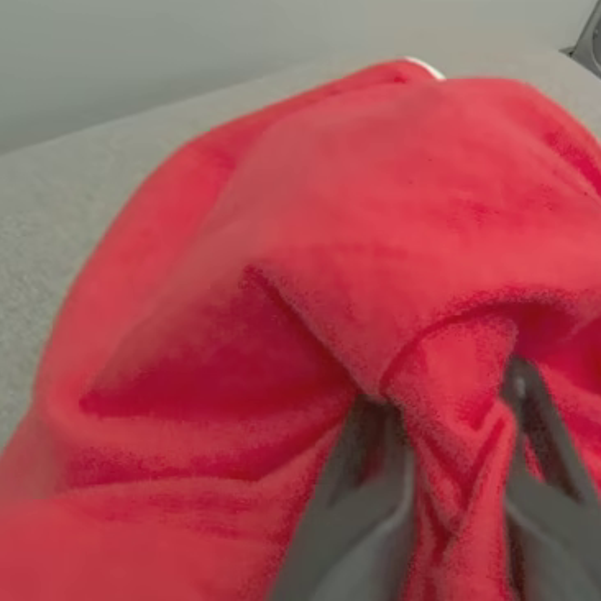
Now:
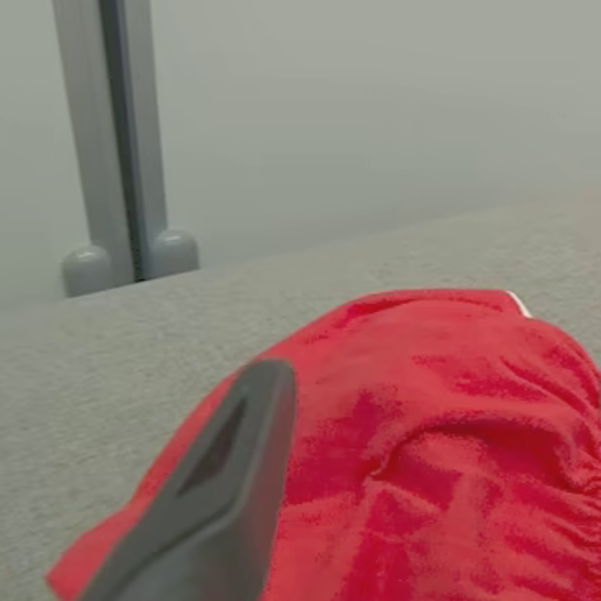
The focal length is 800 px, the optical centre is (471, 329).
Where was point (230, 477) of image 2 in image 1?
on the gripper
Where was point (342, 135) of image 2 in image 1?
out of view
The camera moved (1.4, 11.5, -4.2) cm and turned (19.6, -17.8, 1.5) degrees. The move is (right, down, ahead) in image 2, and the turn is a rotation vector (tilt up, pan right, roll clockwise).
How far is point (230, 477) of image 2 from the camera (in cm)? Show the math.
Same point in image 1: it moves with the camera, so can't triangulate
Estimated depth ≈ 8.3 cm
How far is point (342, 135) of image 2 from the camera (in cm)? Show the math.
Same point in image 1: out of view, so can't triangulate
Estimated depth ≈ 71.9 cm
